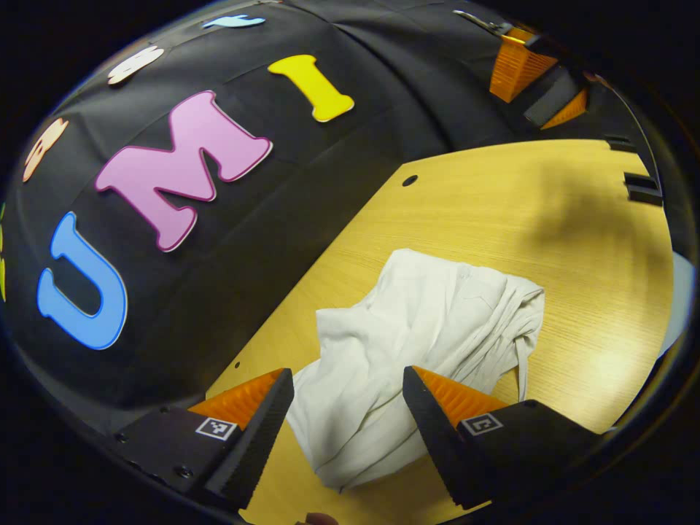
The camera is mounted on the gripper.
point (461, 405) camera range: 8 cm.
direct distance point (189, 192)–point (242, 393): 46 cm.
point (189, 192) z distance from camera: 37 cm.
depth to point (411, 393): 12 cm.
point (210, 286) minus point (209, 424) depth: 39 cm.
nearer the camera, point (242, 393) or point (165, 256): Point (242, 393).
point (209, 424) to point (461, 405) straight line: 10 cm.
